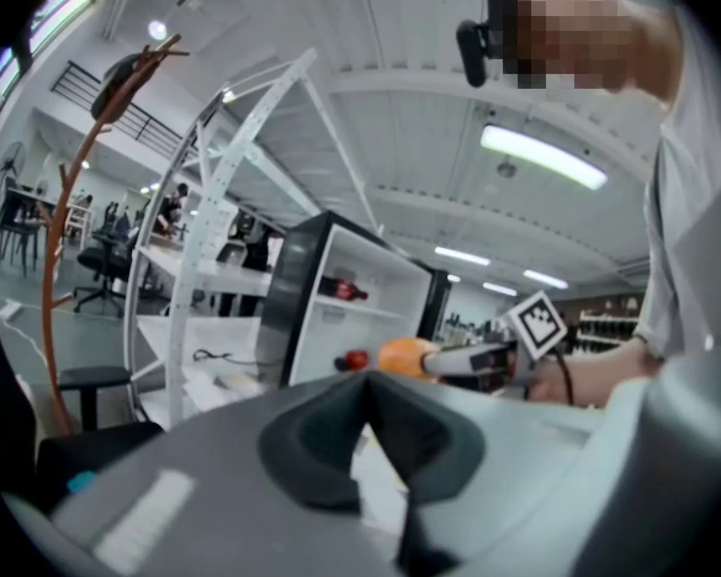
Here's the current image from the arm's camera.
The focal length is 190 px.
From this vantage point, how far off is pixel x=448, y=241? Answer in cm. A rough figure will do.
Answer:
Looks like 392cm.
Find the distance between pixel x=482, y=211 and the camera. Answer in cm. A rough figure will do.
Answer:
241cm or so.
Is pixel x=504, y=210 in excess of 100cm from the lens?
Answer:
Yes
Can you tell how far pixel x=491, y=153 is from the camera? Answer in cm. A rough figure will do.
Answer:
Estimated at 142cm.
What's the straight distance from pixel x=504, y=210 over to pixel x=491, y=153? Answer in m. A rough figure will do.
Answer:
Somewhere around 1.17m.
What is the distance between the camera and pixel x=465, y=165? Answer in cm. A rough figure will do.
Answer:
Its depth is about 176cm.
